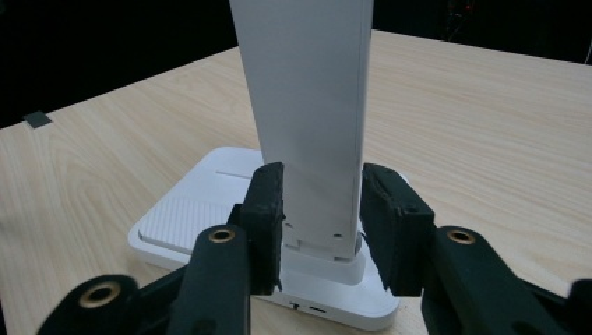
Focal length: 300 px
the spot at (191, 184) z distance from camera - 9 inches
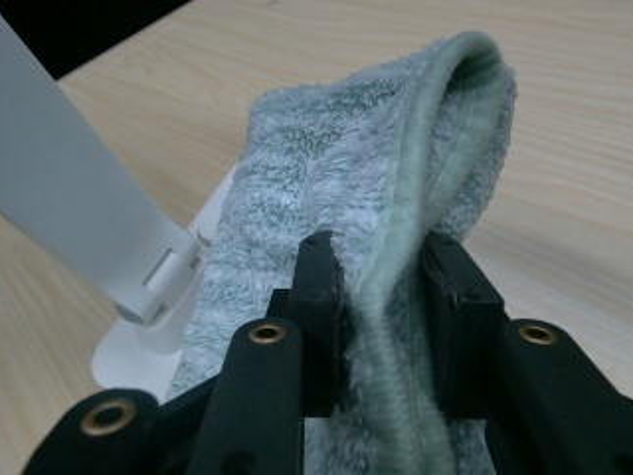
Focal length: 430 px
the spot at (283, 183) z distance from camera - 5 inches
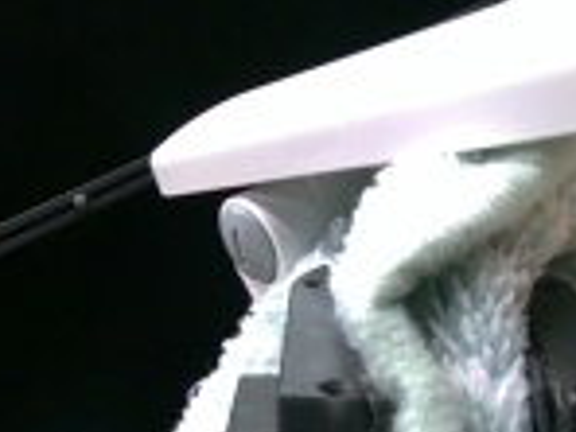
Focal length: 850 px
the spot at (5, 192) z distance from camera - 42 inches
